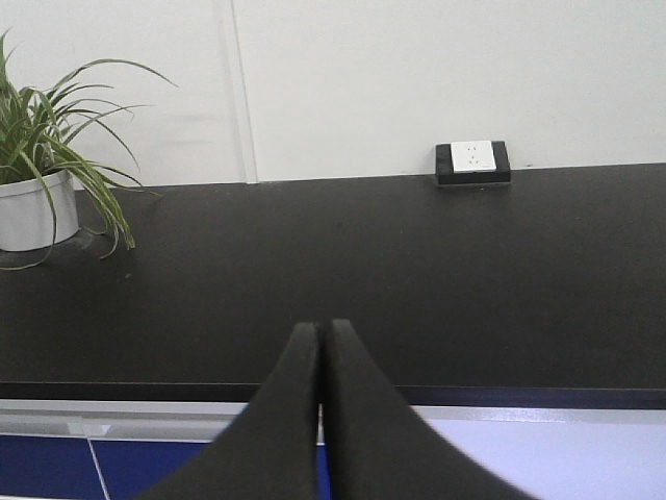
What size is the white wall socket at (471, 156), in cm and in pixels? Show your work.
True size ~ 8.6 cm
Edges: (452, 157), (494, 155)
Size in pixels = sqrt((494 - 452)**2 + (157 - 155)**2) = 42 px
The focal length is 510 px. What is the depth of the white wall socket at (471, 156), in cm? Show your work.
Depth = focal length * true size / size in pixels = 510 * 8.6 / 42 = 104.4 cm
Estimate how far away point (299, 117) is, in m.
1.166
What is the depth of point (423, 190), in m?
1.067
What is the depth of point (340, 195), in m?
1.083
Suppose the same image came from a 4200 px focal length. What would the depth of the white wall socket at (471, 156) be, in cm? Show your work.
Depth = focal length * true size / size in pixels = 4200 * 8.6 / 42 = 860.0 cm
